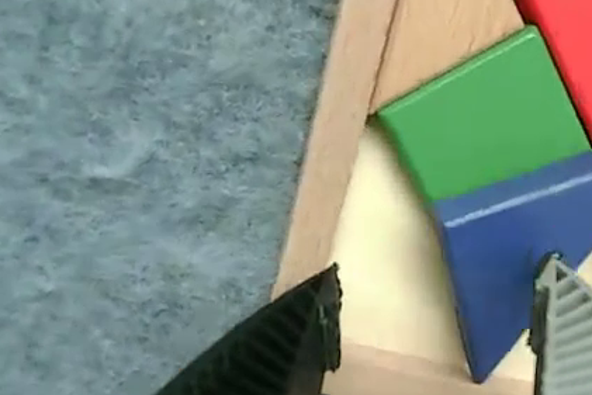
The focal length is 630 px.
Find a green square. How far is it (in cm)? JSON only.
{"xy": [488, 118], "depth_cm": 12.7}
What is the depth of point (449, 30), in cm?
12.4
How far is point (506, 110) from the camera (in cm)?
12.7
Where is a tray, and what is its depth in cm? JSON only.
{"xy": [349, 124], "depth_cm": 12.9}
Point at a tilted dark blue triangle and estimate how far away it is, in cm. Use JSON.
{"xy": [530, 228], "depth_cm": 12.8}
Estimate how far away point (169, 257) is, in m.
0.139
